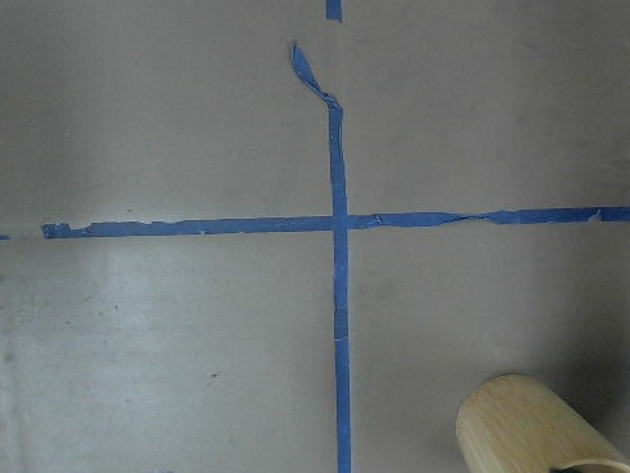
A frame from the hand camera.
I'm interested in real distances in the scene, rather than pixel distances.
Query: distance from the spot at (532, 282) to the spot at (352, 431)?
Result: I'd say 169 mm.
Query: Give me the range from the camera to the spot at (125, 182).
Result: 424 mm or so.
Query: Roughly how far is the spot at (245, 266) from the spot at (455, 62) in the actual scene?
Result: approx 199 mm
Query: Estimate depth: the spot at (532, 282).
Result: 432 mm from the camera.
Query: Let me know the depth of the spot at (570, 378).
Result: Looks like 441 mm.
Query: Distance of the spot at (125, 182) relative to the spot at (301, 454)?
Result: I get 235 mm.
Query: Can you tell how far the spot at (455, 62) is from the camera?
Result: Somewhere near 414 mm.
